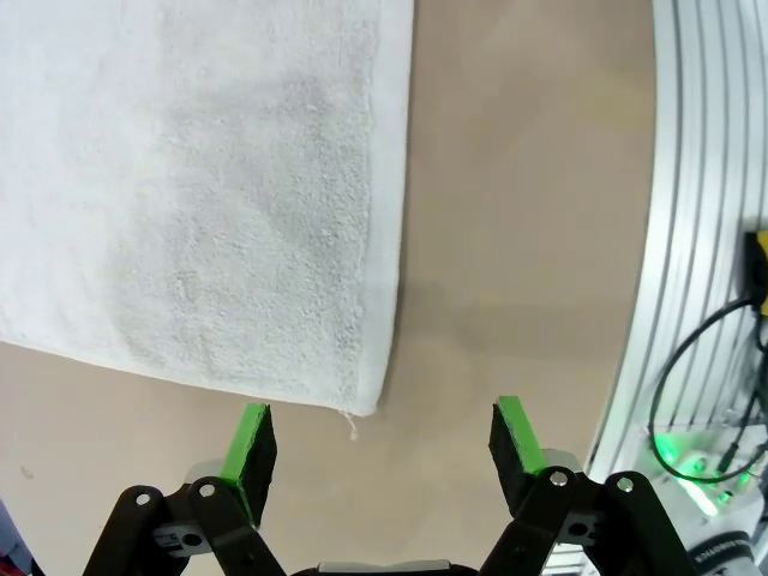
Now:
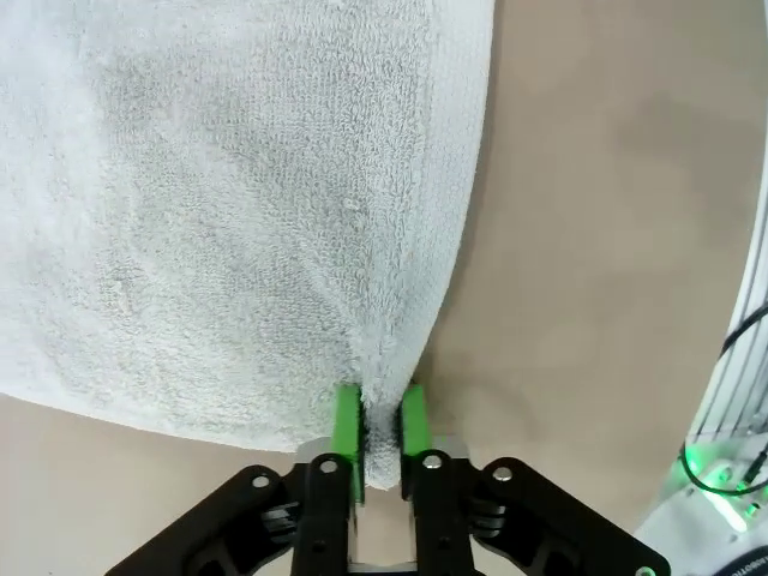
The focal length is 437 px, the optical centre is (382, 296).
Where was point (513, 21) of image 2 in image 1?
[433, 106]
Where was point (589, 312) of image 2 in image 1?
[499, 297]
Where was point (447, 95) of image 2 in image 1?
[390, 160]
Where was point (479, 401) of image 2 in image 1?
[425, 359]
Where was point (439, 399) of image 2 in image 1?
[398, 356]
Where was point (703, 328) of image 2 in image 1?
[601, 310]
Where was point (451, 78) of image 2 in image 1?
[392, 149]
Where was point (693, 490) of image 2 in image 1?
[667, 478]
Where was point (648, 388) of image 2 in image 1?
[558, 356]
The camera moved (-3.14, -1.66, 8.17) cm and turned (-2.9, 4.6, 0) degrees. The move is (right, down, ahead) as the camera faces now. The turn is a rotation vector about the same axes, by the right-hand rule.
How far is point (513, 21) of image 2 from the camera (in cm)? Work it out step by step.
Match in image 1: (433, 106)
Lens distortion: too large to triangulate
Depth ≈ 11.2 cm
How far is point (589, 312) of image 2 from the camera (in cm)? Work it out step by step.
Match in image 1: (499, 297)
Lens distortion: too large to triangulate
Depth ≈ 14.4 cm
